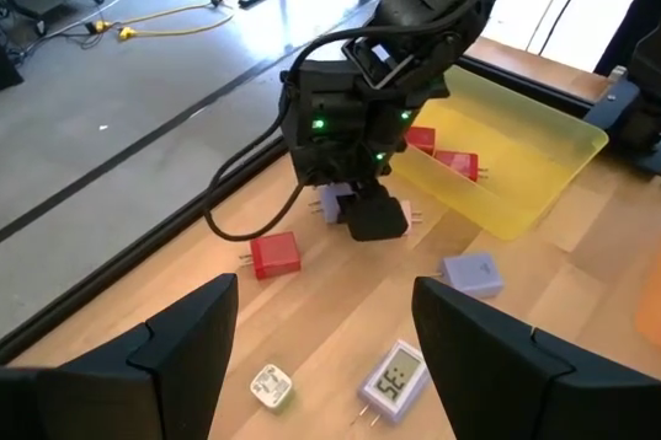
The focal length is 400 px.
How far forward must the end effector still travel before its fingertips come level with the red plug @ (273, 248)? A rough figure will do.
34 cm
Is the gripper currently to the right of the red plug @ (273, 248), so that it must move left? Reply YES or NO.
YES
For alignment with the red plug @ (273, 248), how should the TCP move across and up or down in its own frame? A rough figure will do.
left 3 cm and down 14 cm
